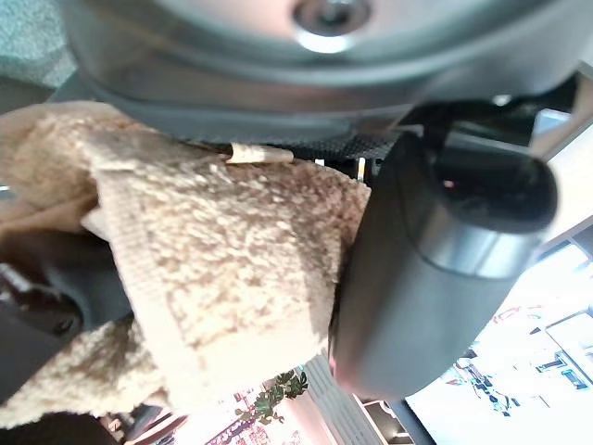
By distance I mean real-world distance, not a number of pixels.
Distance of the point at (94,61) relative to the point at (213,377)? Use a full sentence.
distance from the point at (213,377) to the point at (94,61) is roughly 2.8 inches

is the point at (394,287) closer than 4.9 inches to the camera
Yes

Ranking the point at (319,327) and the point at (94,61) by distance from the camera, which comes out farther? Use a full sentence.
Of the point at (319,327) and the point at (94,61), the one with the larger depth is the point at (319,327).

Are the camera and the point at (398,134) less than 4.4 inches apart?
Yes

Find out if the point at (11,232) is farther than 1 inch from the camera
Yes

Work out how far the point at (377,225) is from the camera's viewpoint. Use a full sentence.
The point at (377,225) appears at a camera distance of 2.4 inches.

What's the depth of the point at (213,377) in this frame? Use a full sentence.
The point at (213,377) appears at a camera distance of 2.8 inches.

